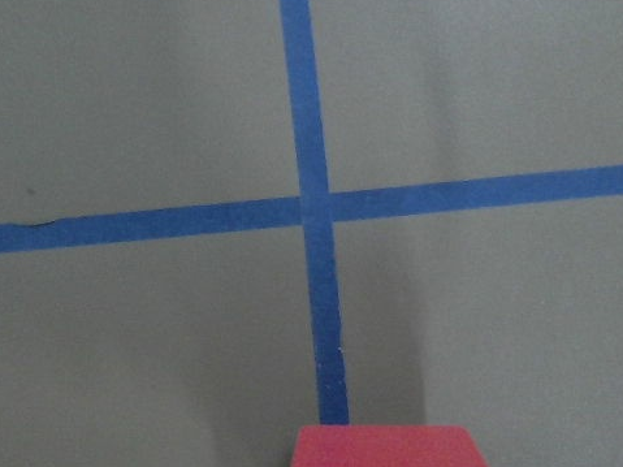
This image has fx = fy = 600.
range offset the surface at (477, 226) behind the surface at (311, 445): 3.5 cm
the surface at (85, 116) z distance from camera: 21.0 cm
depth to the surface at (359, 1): 20.3 cm
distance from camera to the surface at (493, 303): 20.1 cm
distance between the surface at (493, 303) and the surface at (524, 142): 5.6 cm
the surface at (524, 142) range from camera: 19.9 cm
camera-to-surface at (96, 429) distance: 21.2 cm
